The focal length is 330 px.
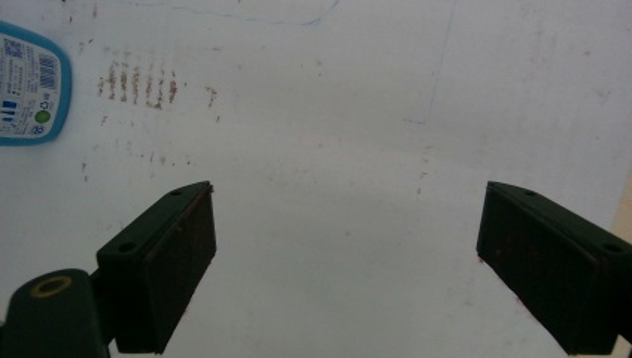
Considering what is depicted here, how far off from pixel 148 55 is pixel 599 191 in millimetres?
343

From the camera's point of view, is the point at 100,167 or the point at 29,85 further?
the point at 100,167

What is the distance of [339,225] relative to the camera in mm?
243

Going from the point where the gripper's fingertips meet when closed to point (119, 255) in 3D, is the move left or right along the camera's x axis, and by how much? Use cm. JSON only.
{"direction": "left", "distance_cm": 4.7}

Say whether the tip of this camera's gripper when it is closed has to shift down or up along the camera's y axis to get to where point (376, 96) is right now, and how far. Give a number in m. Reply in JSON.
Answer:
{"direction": "up", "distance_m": 0.066}

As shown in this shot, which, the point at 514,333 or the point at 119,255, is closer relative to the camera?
the point at 119,255

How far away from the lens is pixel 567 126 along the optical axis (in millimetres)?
209

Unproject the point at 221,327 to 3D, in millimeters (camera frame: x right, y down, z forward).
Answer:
(-78, 123, 268)

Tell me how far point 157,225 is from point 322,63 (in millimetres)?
193

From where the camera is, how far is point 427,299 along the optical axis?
0.771 feet

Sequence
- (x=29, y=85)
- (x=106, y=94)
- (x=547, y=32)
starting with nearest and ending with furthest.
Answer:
(x=547, y=32)
(x=29, y=85)
(x=106, y=94)

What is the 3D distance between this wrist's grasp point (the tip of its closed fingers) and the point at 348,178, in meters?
0.128

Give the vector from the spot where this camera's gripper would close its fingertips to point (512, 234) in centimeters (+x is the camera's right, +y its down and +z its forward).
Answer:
(4.0, 0.7, -3.2)

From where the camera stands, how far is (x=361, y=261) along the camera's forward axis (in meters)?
0.242

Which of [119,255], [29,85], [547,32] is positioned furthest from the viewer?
[29,85]

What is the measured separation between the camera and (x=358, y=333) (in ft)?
0.810

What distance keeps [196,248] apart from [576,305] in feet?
0.284

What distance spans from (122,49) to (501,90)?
29.3 centimetres

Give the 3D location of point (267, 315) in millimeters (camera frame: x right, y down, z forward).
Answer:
(-39, 110, 260)

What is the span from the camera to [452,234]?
22.8 cm

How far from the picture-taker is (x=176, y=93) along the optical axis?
0.260m

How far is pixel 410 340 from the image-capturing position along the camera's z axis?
0.240 metres

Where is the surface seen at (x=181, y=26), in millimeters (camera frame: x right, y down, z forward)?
(-107, -122, 256)

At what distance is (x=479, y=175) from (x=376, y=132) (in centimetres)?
7.6

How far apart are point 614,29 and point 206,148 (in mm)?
287

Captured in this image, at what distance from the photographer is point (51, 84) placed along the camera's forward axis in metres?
0.257

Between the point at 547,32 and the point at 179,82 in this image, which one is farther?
the point at 179,82
